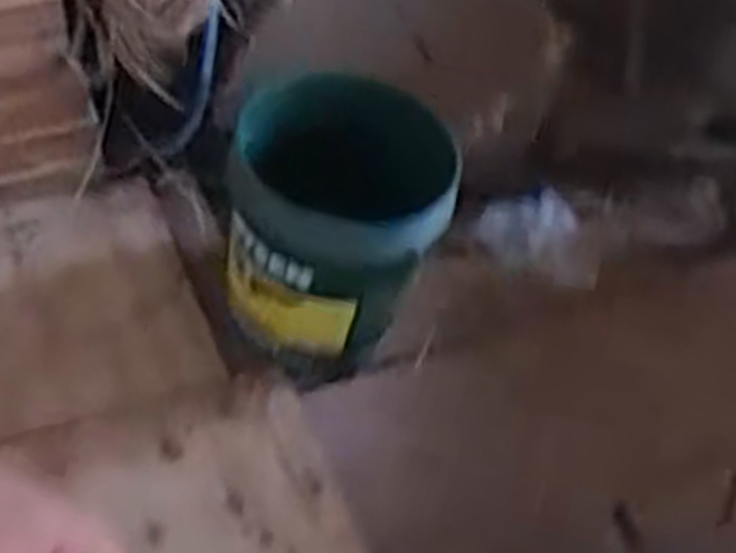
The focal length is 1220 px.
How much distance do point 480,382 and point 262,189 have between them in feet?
1.35

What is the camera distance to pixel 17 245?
1704 millimetres

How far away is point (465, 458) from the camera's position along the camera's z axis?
1586mm

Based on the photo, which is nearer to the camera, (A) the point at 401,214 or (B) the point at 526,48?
(A) the point at 401,214

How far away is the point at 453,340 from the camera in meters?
1.67

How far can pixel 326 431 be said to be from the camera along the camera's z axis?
5.393 feet

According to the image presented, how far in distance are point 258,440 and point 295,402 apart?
72 mm

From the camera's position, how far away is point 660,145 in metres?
2.12

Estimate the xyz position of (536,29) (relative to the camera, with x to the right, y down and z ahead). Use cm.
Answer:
(24.3, -35.6, 174.9)

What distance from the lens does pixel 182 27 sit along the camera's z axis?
1640 mm

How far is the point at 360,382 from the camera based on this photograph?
167.8cm

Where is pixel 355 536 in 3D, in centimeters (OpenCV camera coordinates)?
(-1.6, 31.5, 149.1)

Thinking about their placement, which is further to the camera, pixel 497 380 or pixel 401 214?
pixel 497 380

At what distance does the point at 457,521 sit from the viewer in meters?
1.53

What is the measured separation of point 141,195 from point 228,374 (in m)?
0.32

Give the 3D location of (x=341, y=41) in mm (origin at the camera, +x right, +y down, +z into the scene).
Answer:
(-38, -337, 1731)

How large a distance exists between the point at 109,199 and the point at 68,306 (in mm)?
180

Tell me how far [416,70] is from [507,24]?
150 mm

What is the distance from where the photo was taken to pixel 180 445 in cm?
154.3

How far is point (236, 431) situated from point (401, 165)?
0.40m
